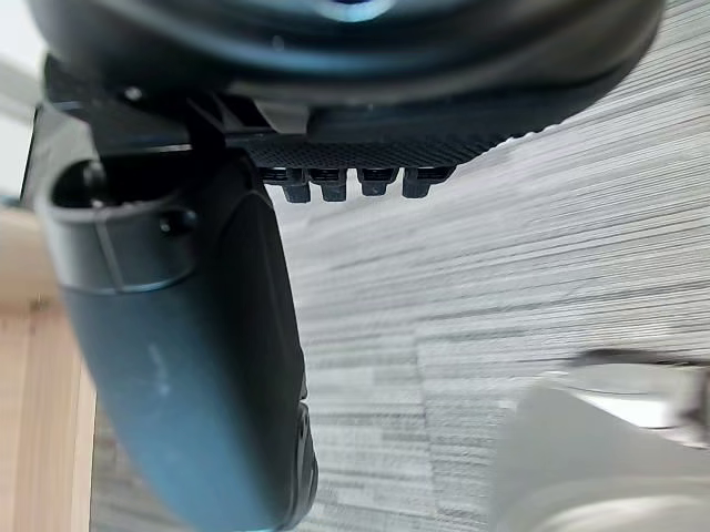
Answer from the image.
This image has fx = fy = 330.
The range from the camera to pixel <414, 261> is 62.4 cm.
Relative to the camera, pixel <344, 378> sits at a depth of 65.7 cm.
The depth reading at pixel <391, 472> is 58.6 cm.
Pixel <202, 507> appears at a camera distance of 6.6 cm.
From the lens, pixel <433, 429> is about 56.4 cm away.
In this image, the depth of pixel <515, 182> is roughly 55.9 cm.
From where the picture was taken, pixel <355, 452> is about 62.2 cm away.
